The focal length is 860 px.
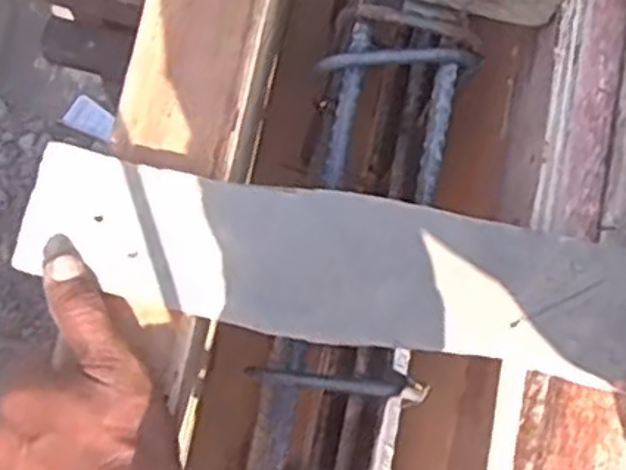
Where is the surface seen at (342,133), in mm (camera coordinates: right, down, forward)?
(16, -57, 484)

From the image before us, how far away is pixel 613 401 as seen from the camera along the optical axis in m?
0.44

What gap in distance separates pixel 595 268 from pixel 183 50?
235mm

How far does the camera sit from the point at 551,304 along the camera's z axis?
0.43 meters

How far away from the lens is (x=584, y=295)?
1.421ft

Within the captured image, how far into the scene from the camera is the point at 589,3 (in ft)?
1.53

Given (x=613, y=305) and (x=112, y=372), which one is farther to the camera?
(x=613, y=305)

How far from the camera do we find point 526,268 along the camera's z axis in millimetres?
433

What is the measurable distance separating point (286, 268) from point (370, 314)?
0.152ft

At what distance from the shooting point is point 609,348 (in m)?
0.43

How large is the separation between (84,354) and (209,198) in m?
0.10

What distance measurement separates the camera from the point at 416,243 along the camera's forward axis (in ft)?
1.41

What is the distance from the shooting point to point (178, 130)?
0.45 meters

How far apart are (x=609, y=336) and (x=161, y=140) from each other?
0.795 feet

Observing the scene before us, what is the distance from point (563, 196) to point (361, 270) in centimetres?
11.1

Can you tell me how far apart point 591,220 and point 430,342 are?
0.11 m

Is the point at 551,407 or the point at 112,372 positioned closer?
the point at 112,372

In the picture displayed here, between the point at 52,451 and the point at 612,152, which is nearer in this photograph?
the point at 52,451

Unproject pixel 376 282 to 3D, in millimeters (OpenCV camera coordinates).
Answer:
(31, 23, 428)

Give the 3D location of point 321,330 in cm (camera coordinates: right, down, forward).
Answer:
(0.4, 4.6, 42.3)

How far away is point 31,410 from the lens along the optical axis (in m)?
0.39
